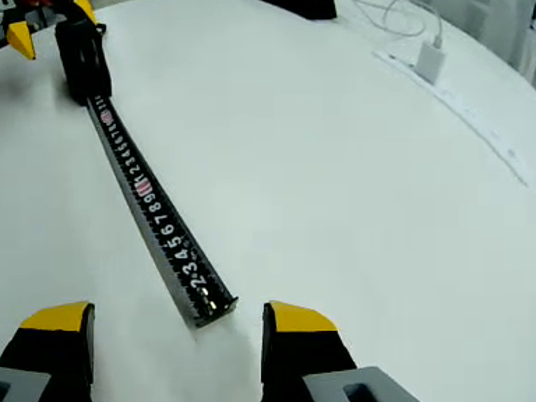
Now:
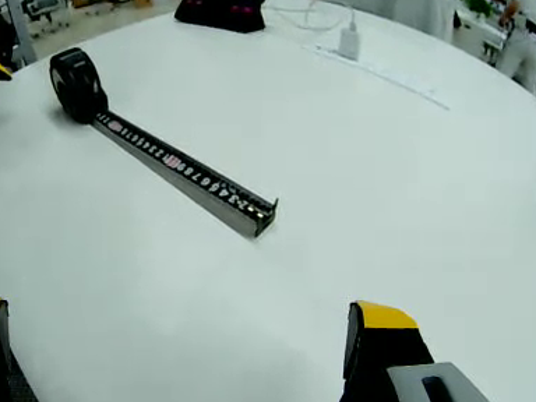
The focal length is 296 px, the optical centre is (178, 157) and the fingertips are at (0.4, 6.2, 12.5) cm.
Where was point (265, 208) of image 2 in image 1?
[223, 297]
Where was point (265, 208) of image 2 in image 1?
[223, 297]
